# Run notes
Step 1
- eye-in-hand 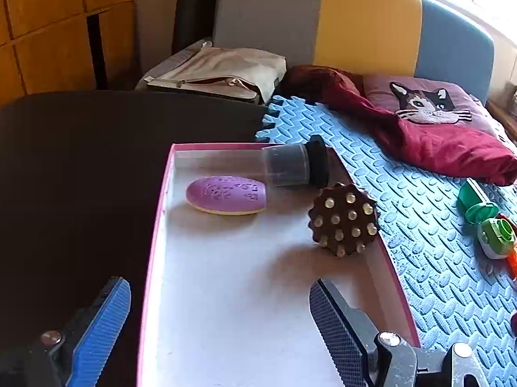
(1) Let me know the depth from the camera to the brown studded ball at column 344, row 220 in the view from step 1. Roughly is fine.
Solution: Approximately 21 centimetres
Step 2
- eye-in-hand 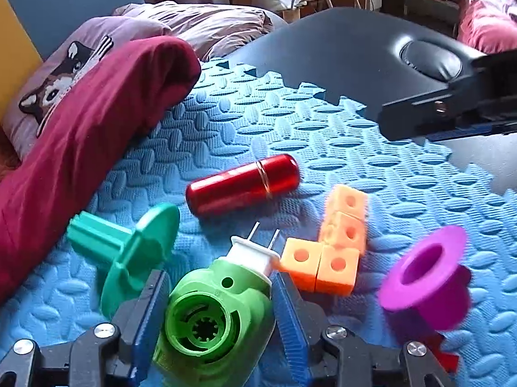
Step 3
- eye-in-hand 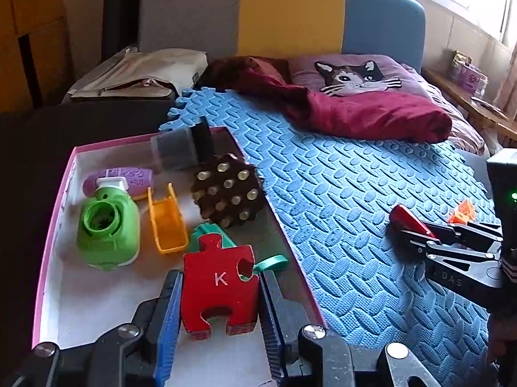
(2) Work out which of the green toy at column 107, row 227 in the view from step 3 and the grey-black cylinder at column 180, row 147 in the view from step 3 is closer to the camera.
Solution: The green toy
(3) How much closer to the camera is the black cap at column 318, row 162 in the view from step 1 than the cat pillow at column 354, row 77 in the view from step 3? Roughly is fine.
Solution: 44 centimetres
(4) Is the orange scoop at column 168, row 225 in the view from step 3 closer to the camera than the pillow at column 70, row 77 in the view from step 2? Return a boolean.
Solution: True
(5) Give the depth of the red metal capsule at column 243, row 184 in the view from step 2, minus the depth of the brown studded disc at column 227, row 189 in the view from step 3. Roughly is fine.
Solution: -7 centimetres
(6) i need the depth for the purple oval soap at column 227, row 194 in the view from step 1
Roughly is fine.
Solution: Approximately 25 centimetres
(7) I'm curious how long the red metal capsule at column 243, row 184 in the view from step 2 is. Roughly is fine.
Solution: Approximately 7 centimetres
